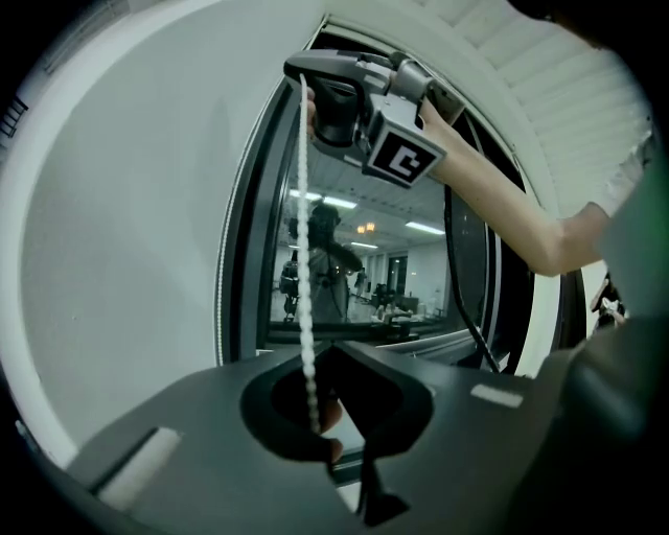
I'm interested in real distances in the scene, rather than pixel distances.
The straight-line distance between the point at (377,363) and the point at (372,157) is 16 cm.
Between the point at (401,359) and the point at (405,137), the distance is 15 cm.
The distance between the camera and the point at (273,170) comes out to 26 cm.
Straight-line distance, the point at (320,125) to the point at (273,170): 18 cm.
